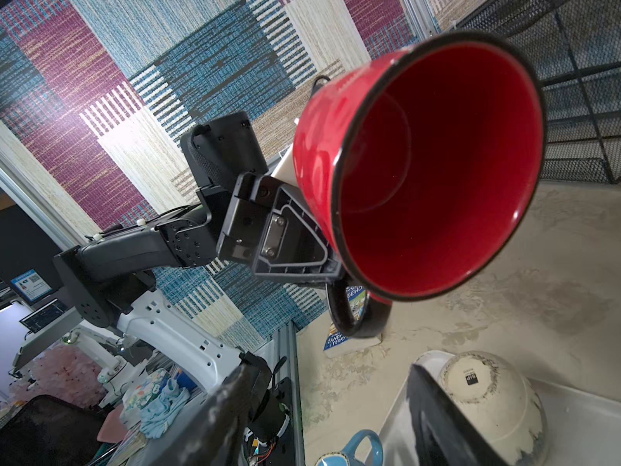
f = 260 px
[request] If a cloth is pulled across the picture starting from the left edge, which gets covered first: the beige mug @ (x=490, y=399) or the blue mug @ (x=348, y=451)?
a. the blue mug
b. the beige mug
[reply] a
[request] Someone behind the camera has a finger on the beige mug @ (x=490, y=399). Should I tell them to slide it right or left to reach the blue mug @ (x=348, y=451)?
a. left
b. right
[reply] a
